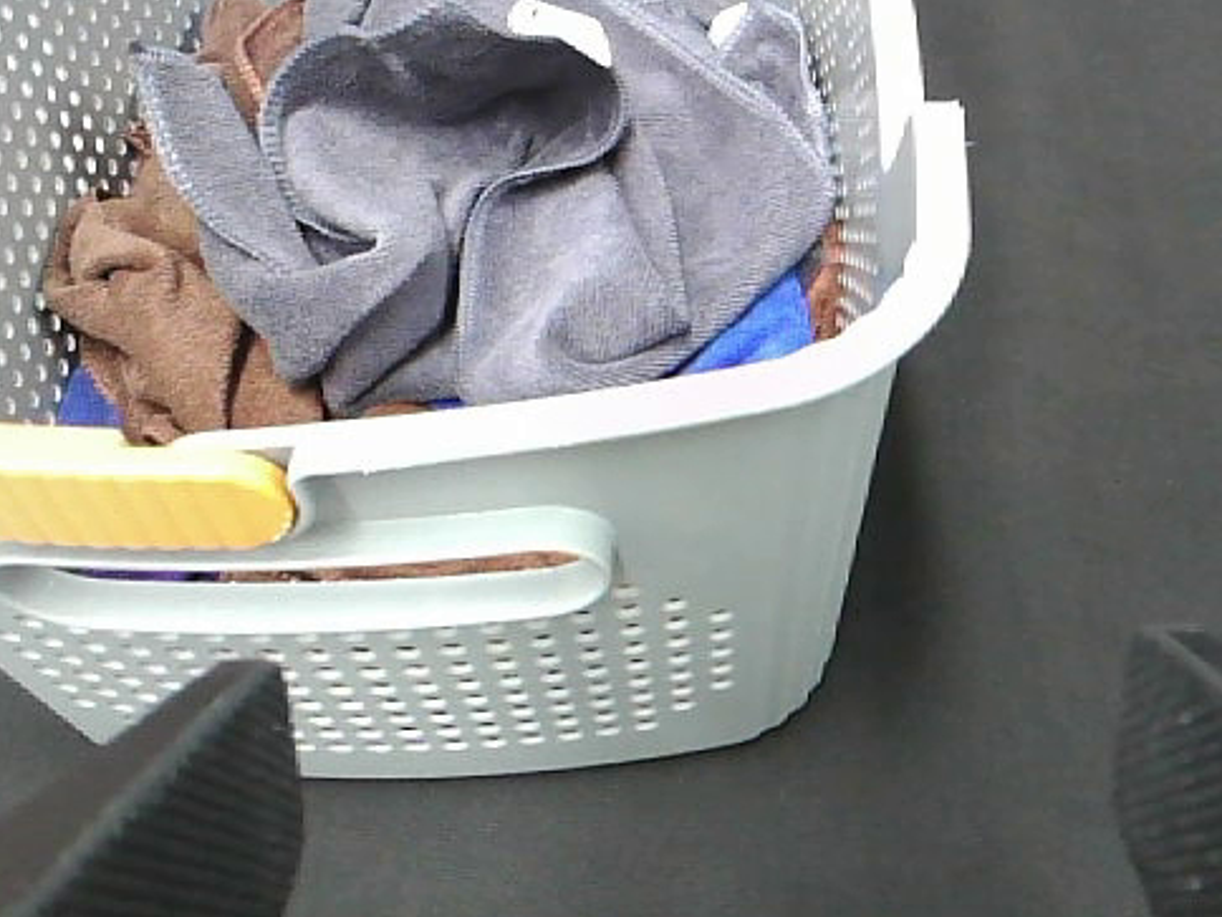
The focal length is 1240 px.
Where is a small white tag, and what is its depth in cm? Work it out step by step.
Location: (556, 29)
Endpoints: (509, 10), (608, 45)
Size in the image = √((608 − 509)² + (45 − 10)²) = 105 px
Actual size ≈ 3.1 cm
Depth = focal length × actual size ÷ size in the image = 1240 × 3.1 ÷ 105 = 36.6 cm
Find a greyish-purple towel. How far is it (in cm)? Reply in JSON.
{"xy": [508, 173], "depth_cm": 42.3}
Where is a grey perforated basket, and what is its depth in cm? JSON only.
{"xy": [725, 509], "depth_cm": 24.2}
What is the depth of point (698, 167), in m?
0.426
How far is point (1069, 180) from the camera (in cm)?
50.9
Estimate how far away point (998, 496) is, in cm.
42.0
